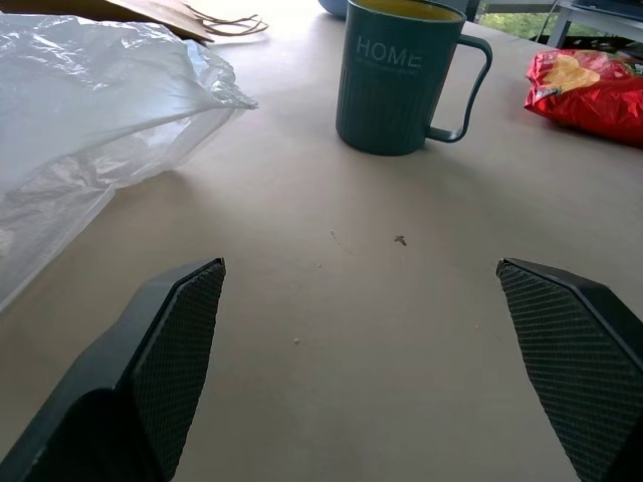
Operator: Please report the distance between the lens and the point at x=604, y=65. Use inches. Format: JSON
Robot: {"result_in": 13.3}
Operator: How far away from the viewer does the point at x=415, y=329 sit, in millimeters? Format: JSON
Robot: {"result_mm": 158}
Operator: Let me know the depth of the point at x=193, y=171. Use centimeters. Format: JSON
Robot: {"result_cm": 22.3}
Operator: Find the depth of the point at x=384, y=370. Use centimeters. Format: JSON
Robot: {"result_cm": 14.3}
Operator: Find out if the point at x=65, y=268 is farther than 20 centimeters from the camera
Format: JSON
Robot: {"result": false}
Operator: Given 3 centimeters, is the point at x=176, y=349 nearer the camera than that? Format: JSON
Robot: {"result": false}
